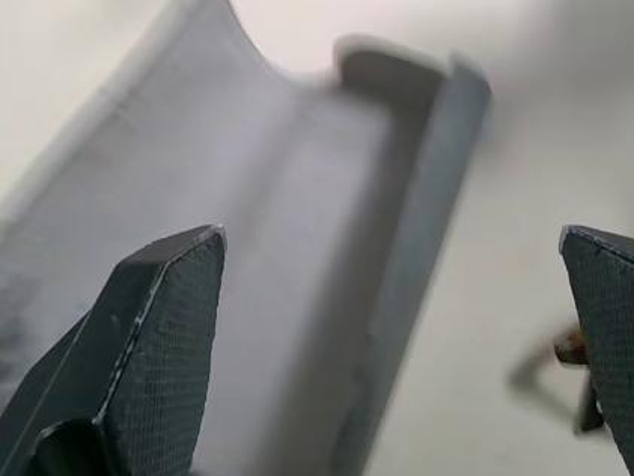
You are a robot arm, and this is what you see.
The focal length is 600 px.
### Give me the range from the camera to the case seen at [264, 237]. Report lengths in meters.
0.198 m.

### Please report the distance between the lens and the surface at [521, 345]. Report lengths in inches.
6.9 in.

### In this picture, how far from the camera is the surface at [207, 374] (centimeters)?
9.4 cm.

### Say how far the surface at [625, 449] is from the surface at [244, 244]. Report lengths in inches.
5.3 in.

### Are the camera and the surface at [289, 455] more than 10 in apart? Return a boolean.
False

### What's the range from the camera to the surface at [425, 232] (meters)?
0.161 m.

